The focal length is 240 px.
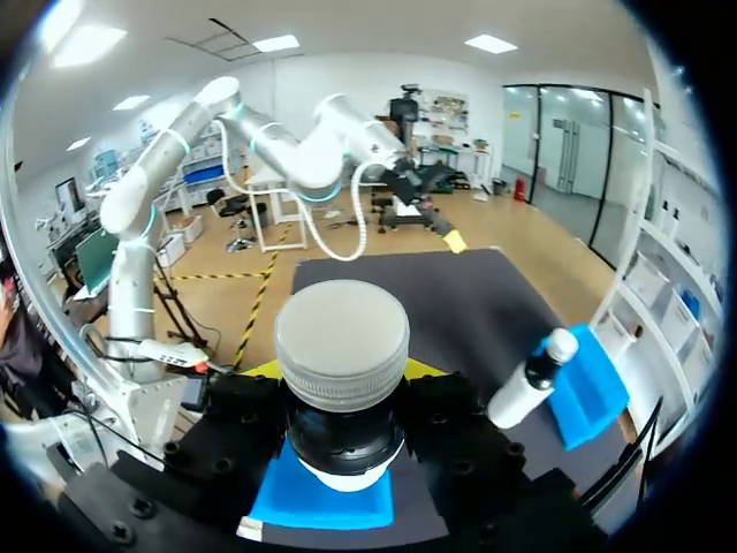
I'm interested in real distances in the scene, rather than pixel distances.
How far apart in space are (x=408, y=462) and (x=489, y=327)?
0.344 meters

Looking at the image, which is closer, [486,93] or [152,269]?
[152,269]

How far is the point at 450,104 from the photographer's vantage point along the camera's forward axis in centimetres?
339.6

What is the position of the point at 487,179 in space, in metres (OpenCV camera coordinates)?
(2.581, -1.778, 4.026)

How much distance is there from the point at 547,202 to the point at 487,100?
2.231m

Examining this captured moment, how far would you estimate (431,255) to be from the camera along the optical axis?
728mm

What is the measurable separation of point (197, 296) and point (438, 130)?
437.8 centimetres

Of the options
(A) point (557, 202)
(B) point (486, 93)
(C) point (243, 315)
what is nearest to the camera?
(C) point (243, 315)

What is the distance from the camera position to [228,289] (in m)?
1.796

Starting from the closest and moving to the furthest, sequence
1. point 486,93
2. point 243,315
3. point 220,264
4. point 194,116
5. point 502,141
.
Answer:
point 194,116, point 243,315, point 220,264, point 486,93, point 502,141

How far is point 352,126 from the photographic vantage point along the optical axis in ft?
1.274

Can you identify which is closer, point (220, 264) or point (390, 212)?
point (220, 264)

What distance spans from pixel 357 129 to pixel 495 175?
5053 mm

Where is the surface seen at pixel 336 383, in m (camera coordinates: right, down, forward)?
(-0.005, 0.032, 0.065)

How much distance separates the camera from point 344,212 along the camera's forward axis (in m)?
3.005

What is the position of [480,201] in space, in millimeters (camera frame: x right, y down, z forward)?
(1989, -1098, 3404)

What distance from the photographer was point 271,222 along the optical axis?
9.224 feet

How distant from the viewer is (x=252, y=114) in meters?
0.478

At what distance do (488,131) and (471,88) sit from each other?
94.3 cm

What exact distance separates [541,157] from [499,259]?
3.857 m

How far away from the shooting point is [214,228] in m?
2.790

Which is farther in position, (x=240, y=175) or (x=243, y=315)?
(x=240, y=175)

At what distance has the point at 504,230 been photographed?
2574mm
